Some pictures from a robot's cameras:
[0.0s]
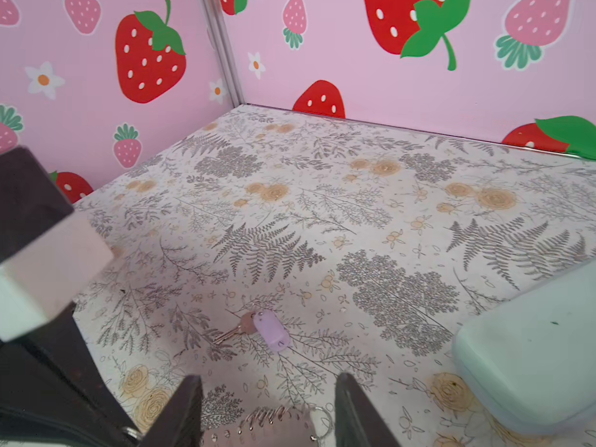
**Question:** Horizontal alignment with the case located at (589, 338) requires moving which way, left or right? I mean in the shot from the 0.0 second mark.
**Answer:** The answer is right.

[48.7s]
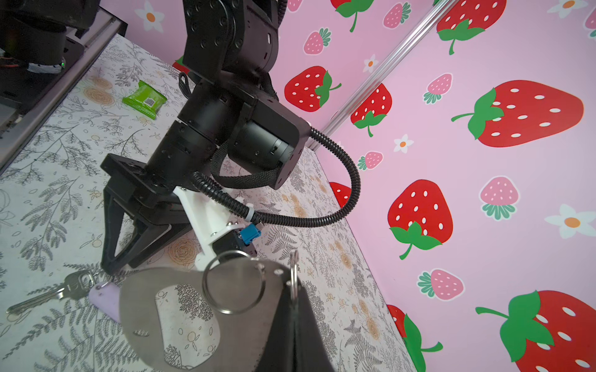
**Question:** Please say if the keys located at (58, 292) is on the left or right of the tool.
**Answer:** Left, no doubt.

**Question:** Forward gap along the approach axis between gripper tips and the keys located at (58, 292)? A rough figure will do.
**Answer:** 7 centimeters more.

